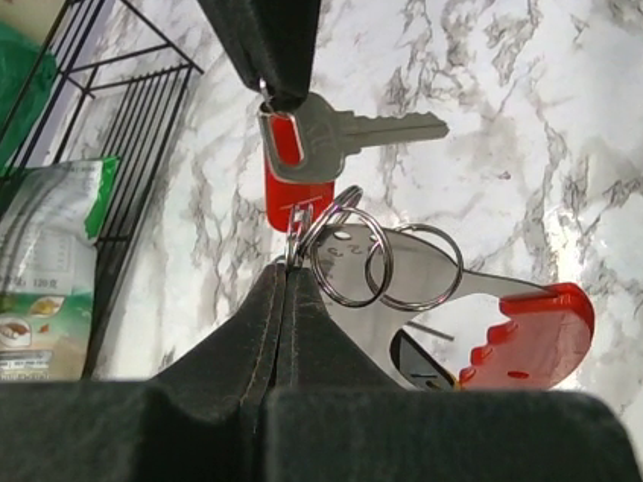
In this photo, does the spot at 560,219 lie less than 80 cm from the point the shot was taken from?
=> yes
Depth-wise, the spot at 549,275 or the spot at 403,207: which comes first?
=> the spot at 549,275
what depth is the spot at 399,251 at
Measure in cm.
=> 14.0 cm
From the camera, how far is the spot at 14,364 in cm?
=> 47.1 cm
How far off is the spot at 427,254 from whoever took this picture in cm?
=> 14.0 cm
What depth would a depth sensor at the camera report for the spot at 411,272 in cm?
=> 14.3 cm
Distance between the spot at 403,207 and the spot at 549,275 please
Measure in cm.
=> 12.0 cm
